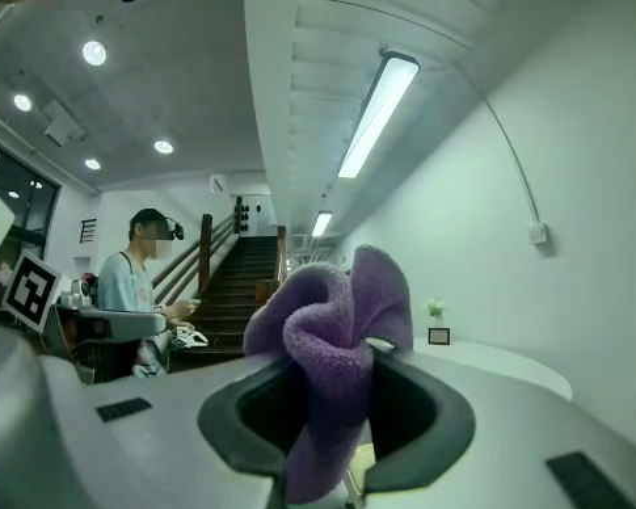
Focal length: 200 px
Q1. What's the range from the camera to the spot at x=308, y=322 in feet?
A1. 0.3 feet

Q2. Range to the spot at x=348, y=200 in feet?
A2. 10.4 feet

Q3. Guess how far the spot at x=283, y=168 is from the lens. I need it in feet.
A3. 6.2 feet

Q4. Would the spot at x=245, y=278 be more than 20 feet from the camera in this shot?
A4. no

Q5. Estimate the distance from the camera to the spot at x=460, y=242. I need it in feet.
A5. 3.7 feet

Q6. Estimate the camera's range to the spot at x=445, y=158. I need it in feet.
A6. 3.9 feet

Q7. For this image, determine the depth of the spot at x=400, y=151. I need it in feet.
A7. 5.8 feet

